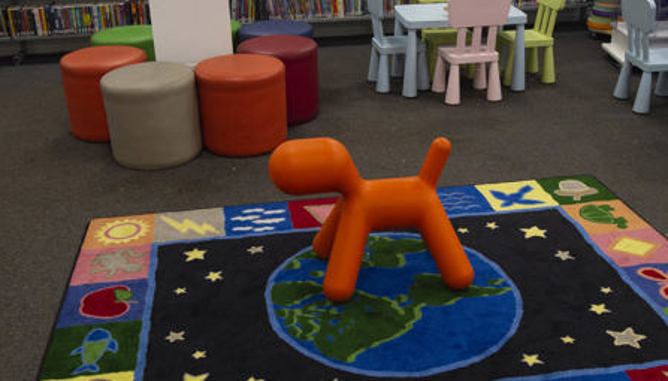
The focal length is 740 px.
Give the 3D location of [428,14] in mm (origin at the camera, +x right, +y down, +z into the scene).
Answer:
(697, -1305, 5419)

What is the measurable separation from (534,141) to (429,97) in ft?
3.48

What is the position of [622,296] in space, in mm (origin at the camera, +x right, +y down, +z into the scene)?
(1207, 443, 3094)

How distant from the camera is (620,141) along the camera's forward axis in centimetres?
465

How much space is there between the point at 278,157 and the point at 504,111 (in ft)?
9.10

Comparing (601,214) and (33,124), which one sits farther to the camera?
(33,124)

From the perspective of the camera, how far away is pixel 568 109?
205 inches

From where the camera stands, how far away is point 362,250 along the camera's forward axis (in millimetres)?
3056

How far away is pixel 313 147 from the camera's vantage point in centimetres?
293

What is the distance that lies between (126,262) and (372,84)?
115 inches

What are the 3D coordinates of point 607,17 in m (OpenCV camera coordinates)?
(2.51, -1.59, 6.67)

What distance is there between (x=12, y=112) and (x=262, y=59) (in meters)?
2.08

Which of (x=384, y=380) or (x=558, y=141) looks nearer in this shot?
(x=384, y=380)

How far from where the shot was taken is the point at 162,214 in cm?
390

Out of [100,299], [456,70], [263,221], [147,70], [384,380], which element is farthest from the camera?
[456,70]

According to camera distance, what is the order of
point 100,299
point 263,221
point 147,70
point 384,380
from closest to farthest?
point 384,380, point 100,299, point 263,221, point 147,70

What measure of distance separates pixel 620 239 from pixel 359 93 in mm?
2605

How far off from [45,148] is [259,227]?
189cm

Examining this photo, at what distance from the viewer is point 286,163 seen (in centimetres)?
288

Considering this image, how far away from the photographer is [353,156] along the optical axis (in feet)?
14.8

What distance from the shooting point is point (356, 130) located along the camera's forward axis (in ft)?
16.2

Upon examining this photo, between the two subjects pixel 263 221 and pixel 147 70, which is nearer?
pixel 263 221

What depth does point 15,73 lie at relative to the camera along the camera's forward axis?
21.0ft
